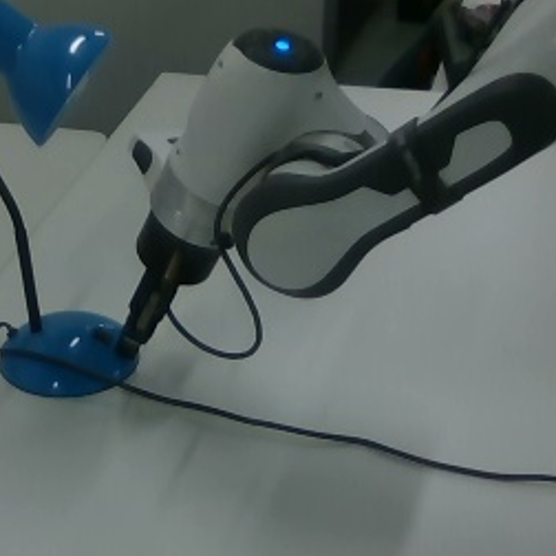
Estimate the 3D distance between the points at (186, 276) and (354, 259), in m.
0.213
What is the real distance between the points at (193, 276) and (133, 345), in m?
0.122
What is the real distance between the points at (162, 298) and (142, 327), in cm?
3.1
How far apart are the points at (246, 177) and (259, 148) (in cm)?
3.4
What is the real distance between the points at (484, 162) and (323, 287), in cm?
15.5
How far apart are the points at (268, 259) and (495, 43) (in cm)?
21.8
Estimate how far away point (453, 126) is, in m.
0.926
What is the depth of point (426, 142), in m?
0.938
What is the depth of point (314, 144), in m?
1.048
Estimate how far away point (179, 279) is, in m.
1.187
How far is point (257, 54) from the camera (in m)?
1.035
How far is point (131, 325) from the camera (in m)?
1.207
